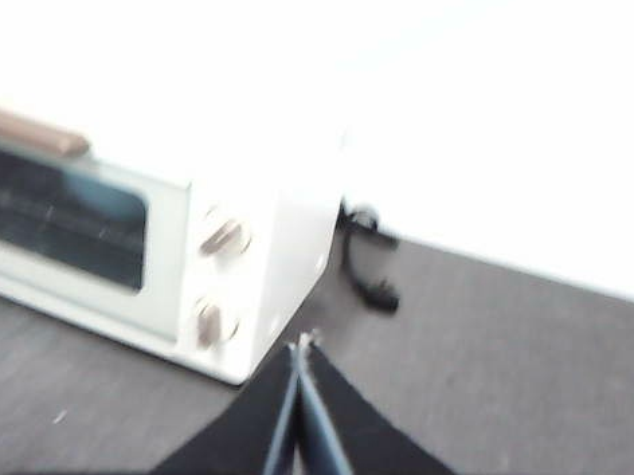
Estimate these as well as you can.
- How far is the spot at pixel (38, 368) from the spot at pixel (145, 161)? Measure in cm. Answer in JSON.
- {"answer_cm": 19.8}
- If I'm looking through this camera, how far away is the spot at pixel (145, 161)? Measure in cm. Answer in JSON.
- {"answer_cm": 41.9}
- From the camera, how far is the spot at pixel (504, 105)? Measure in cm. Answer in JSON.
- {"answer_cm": 72.6}
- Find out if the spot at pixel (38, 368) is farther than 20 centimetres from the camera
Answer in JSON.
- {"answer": true}
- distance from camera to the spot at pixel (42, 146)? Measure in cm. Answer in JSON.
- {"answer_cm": 41.5}
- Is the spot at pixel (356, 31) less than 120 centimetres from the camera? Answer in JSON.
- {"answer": true}
